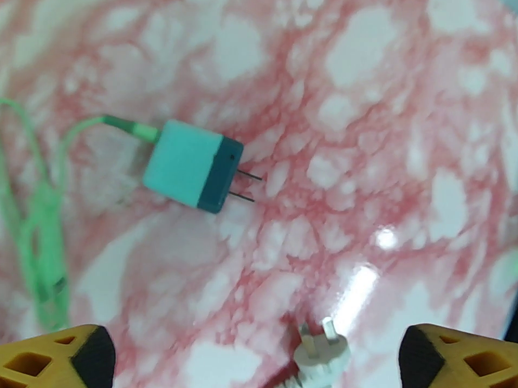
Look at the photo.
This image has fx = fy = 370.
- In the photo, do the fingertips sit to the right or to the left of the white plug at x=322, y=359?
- Left.
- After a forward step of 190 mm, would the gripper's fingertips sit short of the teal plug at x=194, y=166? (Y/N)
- N.
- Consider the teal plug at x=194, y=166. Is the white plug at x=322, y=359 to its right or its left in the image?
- Right.
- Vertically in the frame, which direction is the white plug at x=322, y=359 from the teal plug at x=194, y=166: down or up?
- Down.
